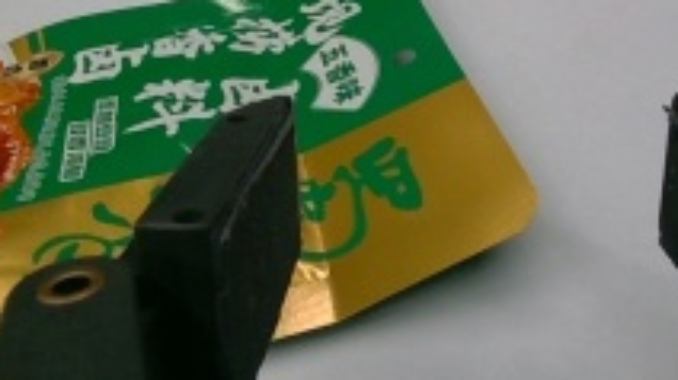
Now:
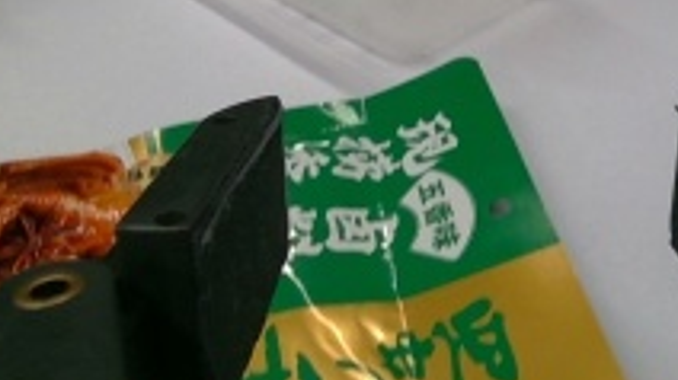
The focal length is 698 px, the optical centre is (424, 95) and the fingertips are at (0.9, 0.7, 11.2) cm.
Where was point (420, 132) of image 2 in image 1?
[322, 6]
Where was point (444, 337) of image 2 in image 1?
[346, 179]
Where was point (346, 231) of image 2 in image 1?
[243, 97]
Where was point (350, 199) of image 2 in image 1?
[248, 71]
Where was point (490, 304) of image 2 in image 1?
[394, 142]
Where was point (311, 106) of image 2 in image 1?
out of view
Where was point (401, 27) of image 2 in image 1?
out of view
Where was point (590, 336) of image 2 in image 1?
[497, 153]
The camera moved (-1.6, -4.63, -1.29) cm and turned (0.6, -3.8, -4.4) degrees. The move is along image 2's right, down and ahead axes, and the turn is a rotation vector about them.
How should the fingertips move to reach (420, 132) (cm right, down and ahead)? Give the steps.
Match in image 1: (322, 6)
Lens distortion: small
Without the rotation = (322, 6) rotated by (-0.6, 3.8, 4.4) degrees = (376, 8)
Shift in y = 8 - 132 = -124 px
Pixels from centre = 8 - 95 = -87 px
Depth = (focal length × move down - pixels from centre × move ahead) / shift = (698 × (-4.63) - (-87) × (-1.29)) / (-124) = (-3231.74 - 112.23) / (-124) = -3343.97 / (-124) = 27.0 cm
Right of the camera = (x - centre x) × depth / focal length = (420 - 424) × 27.0 / 698 = -0.2 cm
Down from the camera = (y - centre y) × depth / focal length = (132 - 95) × 27.0 / 698 = 1.4 cm
Offset = (right, down, depth) - fingertips = (-0.2, 1.4, 27.0) - (0.9, 0.7, 11.2) = (-1.1, 0.7, 15.8) cm
Between the fingers? no
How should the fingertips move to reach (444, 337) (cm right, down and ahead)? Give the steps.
Match in image 1: (346, 179)
Lens distortion: small
Without the rotation = (346, 179) rotated by (-0.6, 3.8, 4.4) degrees = (386, 182)
Shift in y = 182 - 337 = -155 px
Pixels from centre = 182 - 95 = 87 px
Depth = (focal length × move down - pixels from centre × move ahead) / shift = (698 × (-4.63) - 87 × (-1.29)) / (-155) = (-3231.74 - (-112.23)) / (-155) = -3119.51 / (-155) = 20.1 cm
Right of the camera = (x - centre x) × depth / focal length = (444 - 424) × 20.1 / 698 = 0.6 cm
Down from the camera = (y - centre y) × depth / focal length = (337 - 95) × 20.1 / 698 = 7.0 cm
Offset = (right, down, depth) - fingertips = (0.6, 7.0, 20.1) - (0.9, 0.7, 11.2) = (-0.3, 6.3, 8.9) cm
Between the fingers? no
